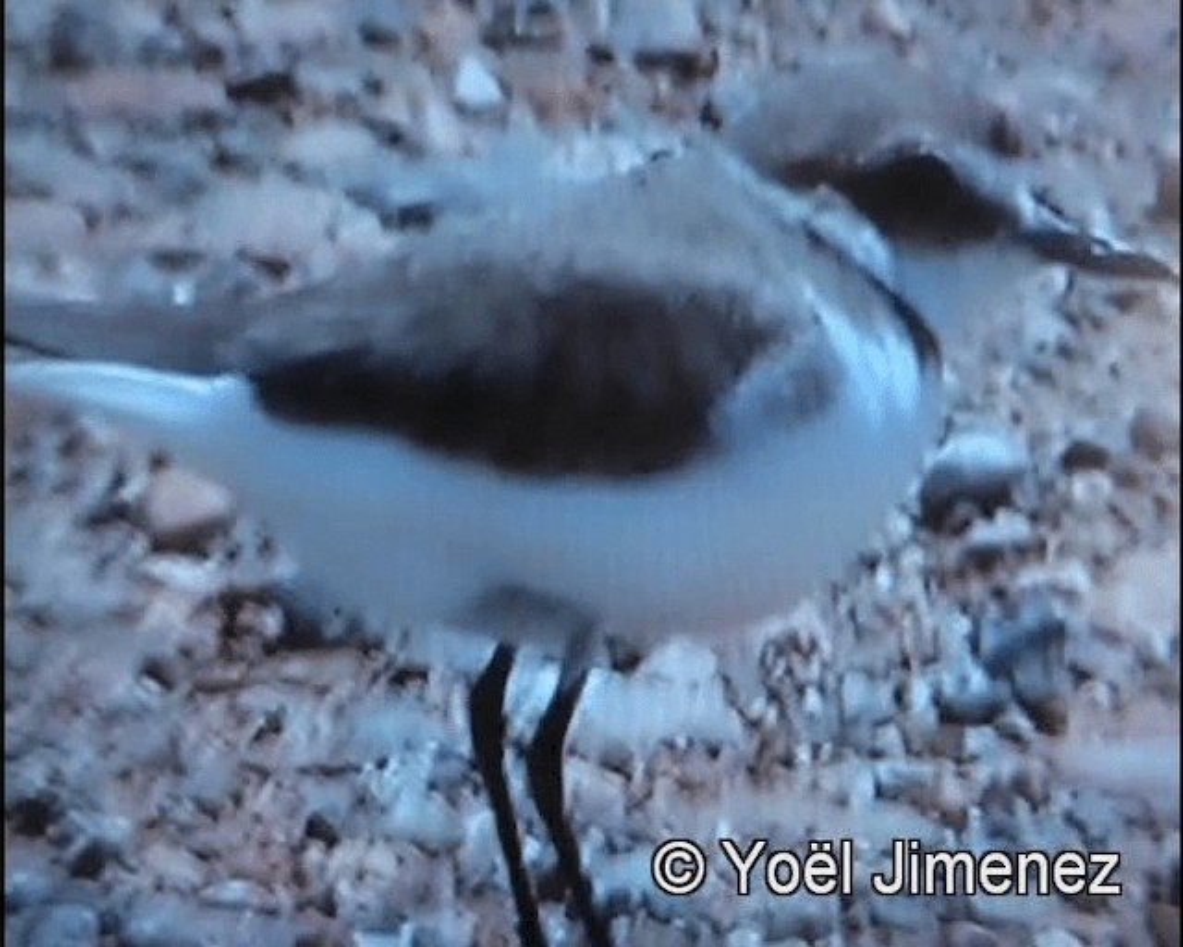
[request] How long is the pebble seen at (x=973, y=474) in reality, in centimeters?
[reply] Roughly 2 cm
